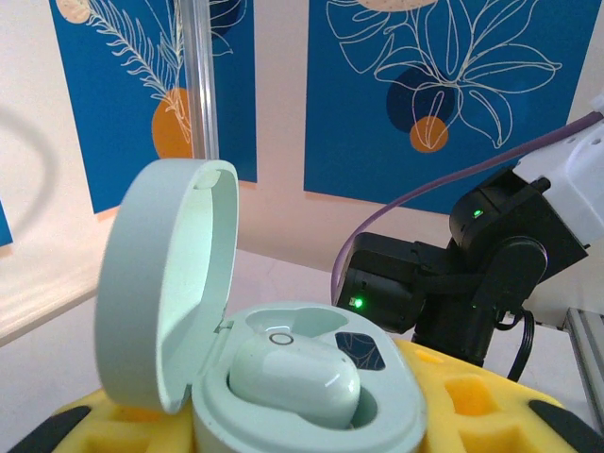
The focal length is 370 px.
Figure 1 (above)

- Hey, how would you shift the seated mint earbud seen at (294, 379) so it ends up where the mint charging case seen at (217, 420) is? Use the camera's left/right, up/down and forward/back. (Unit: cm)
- 1.2cm left, 0.4cm down, 0.4cm back
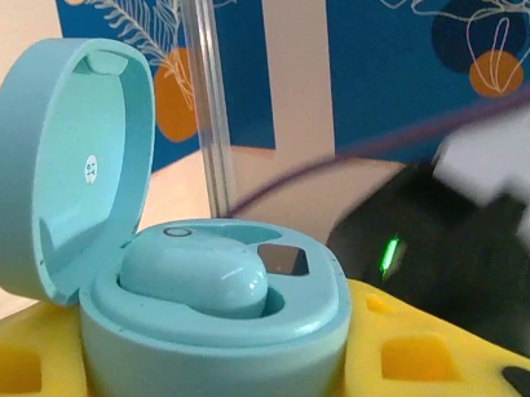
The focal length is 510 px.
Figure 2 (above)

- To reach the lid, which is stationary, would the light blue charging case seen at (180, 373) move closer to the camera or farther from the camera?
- Farther
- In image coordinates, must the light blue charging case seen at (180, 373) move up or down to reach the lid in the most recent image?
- Up
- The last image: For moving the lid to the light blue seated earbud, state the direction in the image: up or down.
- Down
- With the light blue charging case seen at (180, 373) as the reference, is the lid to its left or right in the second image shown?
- Left
